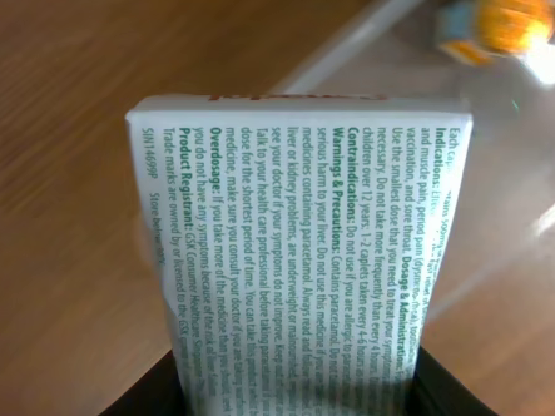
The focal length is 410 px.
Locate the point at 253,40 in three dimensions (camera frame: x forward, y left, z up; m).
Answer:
(0.257, 0.015, 0.106)

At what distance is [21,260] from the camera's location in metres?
0.277

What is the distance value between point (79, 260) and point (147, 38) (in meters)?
0.151

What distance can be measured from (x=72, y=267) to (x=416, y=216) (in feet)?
0.898

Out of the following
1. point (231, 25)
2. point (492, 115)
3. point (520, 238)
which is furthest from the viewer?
point (520, 238)

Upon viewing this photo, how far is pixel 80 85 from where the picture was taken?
10.03 inches

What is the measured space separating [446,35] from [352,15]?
6.0cm

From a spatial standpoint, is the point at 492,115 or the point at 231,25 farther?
the point at 492,115

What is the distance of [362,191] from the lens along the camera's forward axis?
61 millimetres

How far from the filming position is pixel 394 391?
2.88 inches

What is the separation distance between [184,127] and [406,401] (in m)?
0.060

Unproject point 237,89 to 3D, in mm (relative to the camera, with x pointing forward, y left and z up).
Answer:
(263, 25, 76)

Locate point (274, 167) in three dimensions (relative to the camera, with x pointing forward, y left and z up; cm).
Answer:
(6.2, 0.0, 0.6)

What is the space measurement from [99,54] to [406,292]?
0.821 ft

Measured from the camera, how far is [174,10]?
0.249m

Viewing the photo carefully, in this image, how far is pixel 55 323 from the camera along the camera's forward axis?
28.9cm

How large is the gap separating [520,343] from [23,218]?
38.9cm

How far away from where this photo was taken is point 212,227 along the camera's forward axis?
6.5cm

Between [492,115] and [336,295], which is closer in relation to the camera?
[336,295]

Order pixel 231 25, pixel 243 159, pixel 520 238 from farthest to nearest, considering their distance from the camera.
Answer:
pixel 520 238 > pixel 231 25 > pixel 243 159

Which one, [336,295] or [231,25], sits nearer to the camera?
[336,295]

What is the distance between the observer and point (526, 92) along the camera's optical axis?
0.917 feet

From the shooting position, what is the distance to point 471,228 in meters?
0.301
